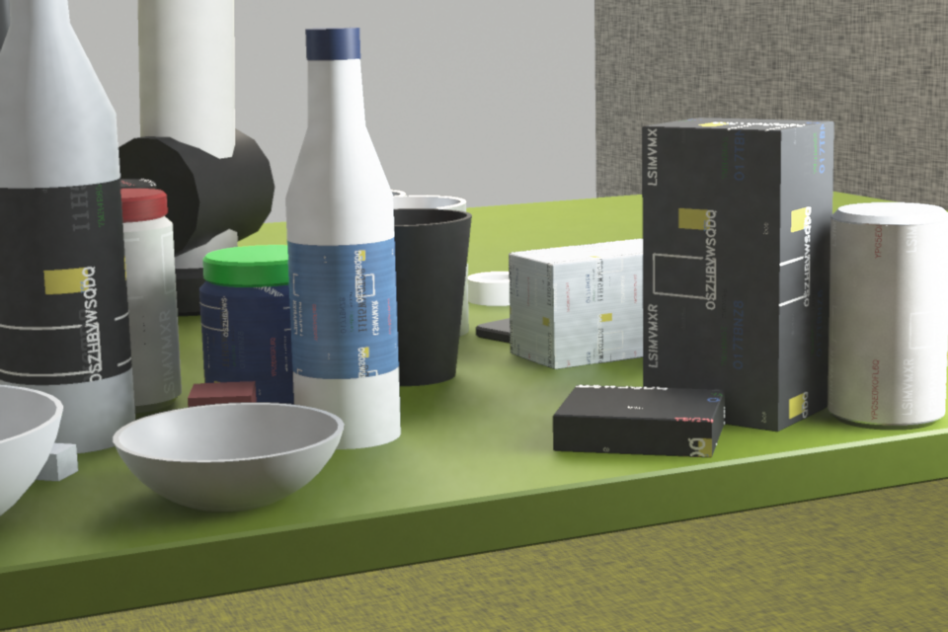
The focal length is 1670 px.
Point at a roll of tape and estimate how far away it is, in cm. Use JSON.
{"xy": [489, 288], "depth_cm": 134.9}
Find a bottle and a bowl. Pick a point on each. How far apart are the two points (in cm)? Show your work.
Bottle: at (342, 254), depth: about 91.3 cm
Bowl: at (229, 441), depth: about 89.1 cm
Gap in the image plane: about 11.6 cm
Depth gap = 91.3 - 89.1 = 2.2 cm
Total distance = sqrt(gap in the image plane^2 + depth gap^2) = sqrt(11.6^2 + 2.2^2) = 11.8 cm
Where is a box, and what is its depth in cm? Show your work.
Position in the image: (640, 421)
Edge pixels: (553, 418), (723, 424)
Apparent span = sqrt((723 - 553)^2 + (424 - 418)^2) = 170 px
Physical span: about 9.5 cm
Depth = focal length * physical span / apparent span = 1670 * 9.5 / 170 = 93.3 cm
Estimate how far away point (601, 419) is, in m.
0.908
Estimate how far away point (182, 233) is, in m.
1.324
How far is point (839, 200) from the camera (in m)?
1.954
